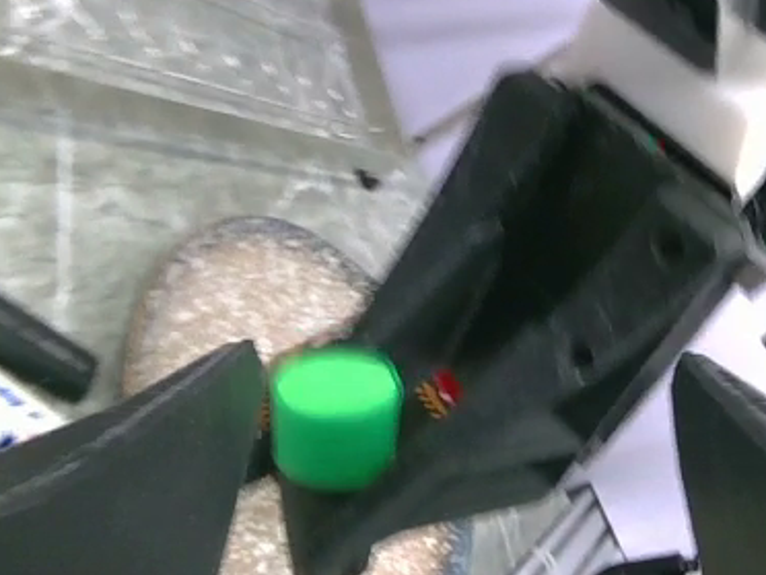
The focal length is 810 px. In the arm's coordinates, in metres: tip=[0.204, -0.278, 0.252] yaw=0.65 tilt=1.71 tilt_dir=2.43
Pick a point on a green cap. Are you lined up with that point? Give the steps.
Green cap: pixel (338, 398)
Going straight down, the gripper lands at: (343, 425)
Offset right in the picture ≈ -0.003 m
Offset up in the picture ≈ 0.004 m
Picture right, in the arm's axes = (cos(yaw), sin(yaw)) = (cos(0.65), sin(0.65)) = (0.796, 0.605)
Picture up, in the arm's axes = (-sin(yaw), cos(yaw)) = (-0.605, 0.796)
Move = offset right · picture right + offset up · picture up = -0.003 · (0.796, 0.605) + 0.004 · (-0.605, 0.796) = (-0.005, 0.001) m
New position = tip + move = (0.204, -0.278) + (-0.005, 0.001) = (0.199, -0.277) m
Length of the move = √((-0.005)² + 0.001²) = 0.005 m
Lined up (within 0.02 m)? 0.005 < 0.02, so yes
